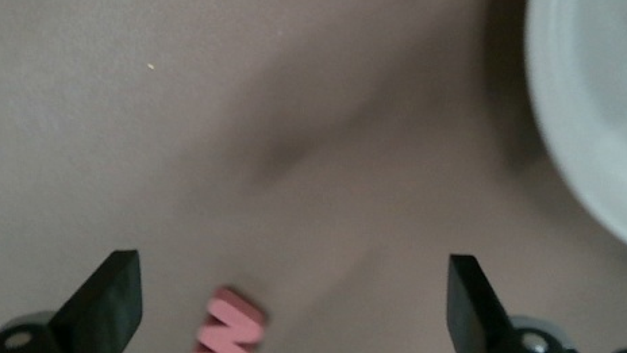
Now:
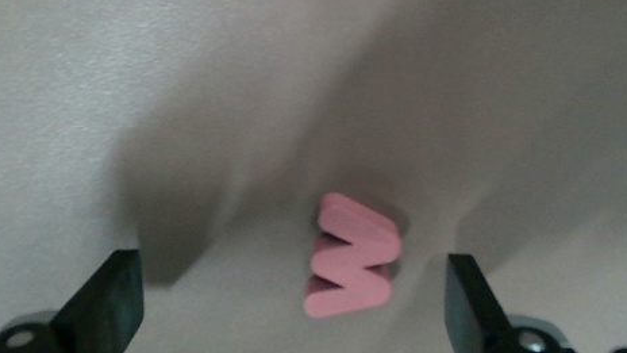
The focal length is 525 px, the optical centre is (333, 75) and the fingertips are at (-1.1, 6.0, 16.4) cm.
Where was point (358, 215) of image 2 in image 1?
[236, 308]
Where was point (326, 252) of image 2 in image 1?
[210, 328]
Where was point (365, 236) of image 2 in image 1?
[238, 322]
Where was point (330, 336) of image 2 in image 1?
out of view
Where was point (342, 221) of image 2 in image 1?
[224, 310]
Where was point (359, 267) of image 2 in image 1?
[232, 342]
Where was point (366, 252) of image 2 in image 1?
[238, 333]
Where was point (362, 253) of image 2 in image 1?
[235, 333]
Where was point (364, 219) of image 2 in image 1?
[239, 311]
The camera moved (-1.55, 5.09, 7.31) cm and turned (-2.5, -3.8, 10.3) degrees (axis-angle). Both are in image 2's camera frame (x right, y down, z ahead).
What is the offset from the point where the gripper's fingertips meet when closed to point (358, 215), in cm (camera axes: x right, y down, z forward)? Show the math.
Same point in image 1: (236, 308)
Lens distortion: small
Corrected for the turn = (236, 308) rotated by (2.5, 3.8, -10.3) degrees = (313, 290)
Disparity in y = 290 − 215 = 75 px
Pixels from centre = 290 − 75 = 215 px
Depth = (focal length × move down − pixels from centre × move ahead) / disparity = (525 × 5.09 − 215 × 7.31) / 75 = (2672.25 − 1571.65) / 75 = 1100.6 / 75 = 14.7 cm
Right of the camera = (x − centre x) × depth / focal length = (358 − 333) × 14.7 / 525 = 0.7 cm
Down from the camera = (y − centre y) × depth / focal length = (215 − 75) × 14.7 / 525 = 3.9 cm
From the fingertips = (right, down, depth) − fingertips = (0.7, 3.9, 14.7) − (-1.1, 6.0, 16.4) = (1.8, -2.1, -1.7) cm
Is that point where the fingertips would close? no
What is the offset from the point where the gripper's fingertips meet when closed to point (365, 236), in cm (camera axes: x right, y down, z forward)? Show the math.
Same point in image 1: (238, 322)
Lens distortion: small
Corrected for the turn = (238, 322) rotated by (2.5, 3.8, -10.3) degrees = (317, 303)
Disparity in y = 303 − 236 = 67 px
Pixels from centre = 303 − 75 = 228 px
Depth = (focal length × move down − pixels from centre × move ahead) / disparity = (525 × 5.09 − 228 × 7.31) / 67 = (2672.25 − 1666.68) / 67 = 1005.57 / 67 = 15.0 cm
Right of the camera = (x − centre x) × depth / focal length = (365 − 333) × 15.0 / 525 = 0.9 cm
Down from the camera = (y − centre y) × depth / focal length = (236 − 75) × 15.0 / 525 = 4.6 cm
From the fingertips = (right, down, depth) − fingertips = (0.9, 4.6, 15.0) − (-1.1, 6.0, 16.4) = (2.0, -1.4, -1.4) cm
Is that point where the fingertips would close? maybe
